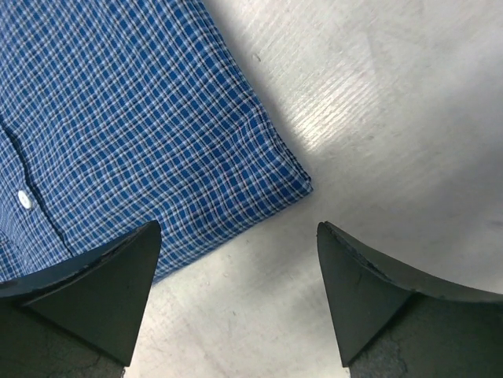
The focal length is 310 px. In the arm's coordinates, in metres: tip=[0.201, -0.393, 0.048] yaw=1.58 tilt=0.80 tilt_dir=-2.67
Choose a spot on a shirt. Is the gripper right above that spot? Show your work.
Shirt: pixel (134, 118)
Going straight down, the gripper lands at: (251, 220)
Offset right in the picture ≈ -0.066 m
Offset up in the picture ≈ 0.053 m
Picture right, in the arm's axes = (cos(yaw), sin(yaw)) = (cos(1.58), sin(1.58)) = (-0.009, 1.000)
Picture up, in the arm's axes = (-sin(yaw), cos(yaw)) = (-1.000, -0.009)
Move = offset right * picture right + offset up * picture up = -0.066 * (-0.009, 1.000) + 0.053 * (-1.000, -0.009) = (-0.052, -0.066) m
Target = tip + move = (0.201, -0.393) + (-0.052, -0.066) = (0.149, -0.459) m
Distance to move = sqrt((-0.052)^2 + (-0.066)^2) = 0.084 m
Lined up (within 0.02 m)? 0.084 >= 0.02, so no
